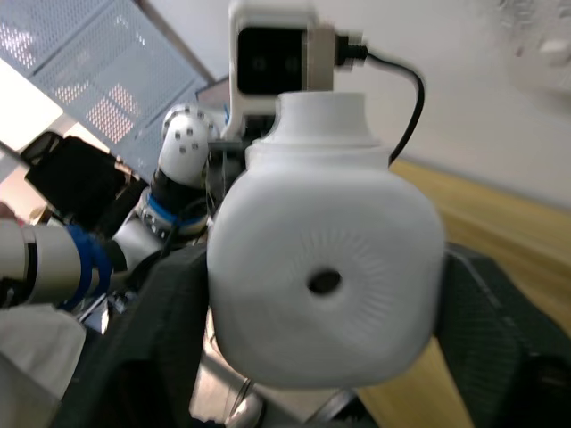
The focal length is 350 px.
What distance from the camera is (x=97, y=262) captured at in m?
0.31

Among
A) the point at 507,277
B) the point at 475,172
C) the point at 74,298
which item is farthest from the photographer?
the point at 475,172

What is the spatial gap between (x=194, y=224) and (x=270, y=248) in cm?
26.5

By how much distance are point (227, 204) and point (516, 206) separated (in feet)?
1.43

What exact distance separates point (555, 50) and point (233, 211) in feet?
0.82

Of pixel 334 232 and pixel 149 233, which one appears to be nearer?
pixel 334 232

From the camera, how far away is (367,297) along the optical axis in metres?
0.08

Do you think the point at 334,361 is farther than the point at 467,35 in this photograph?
No

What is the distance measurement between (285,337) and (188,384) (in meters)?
0.03

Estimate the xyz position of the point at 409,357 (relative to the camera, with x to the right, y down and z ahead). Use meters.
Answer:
(0.032, 0.037, 0.088)

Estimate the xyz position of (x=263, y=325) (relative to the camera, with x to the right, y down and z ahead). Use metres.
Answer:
(-0.005, 0.027, 0.085)

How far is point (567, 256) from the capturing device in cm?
33.9

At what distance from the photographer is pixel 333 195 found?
0.256ft

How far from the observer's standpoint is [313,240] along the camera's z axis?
81 millimetres

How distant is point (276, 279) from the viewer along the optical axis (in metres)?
0.08

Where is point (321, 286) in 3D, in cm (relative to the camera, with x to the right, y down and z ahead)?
(0.9, 1.8, 8.6)

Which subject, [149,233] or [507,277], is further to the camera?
[149,233]

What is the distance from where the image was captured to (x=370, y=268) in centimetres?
8.3

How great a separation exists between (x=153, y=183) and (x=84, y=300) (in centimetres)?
12.2

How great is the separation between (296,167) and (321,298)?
0.03 meters

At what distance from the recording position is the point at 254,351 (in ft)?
0.28

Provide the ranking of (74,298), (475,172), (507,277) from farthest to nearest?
(475,172) → (74,298) → (507,277)

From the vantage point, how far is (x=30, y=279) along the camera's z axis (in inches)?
10.52
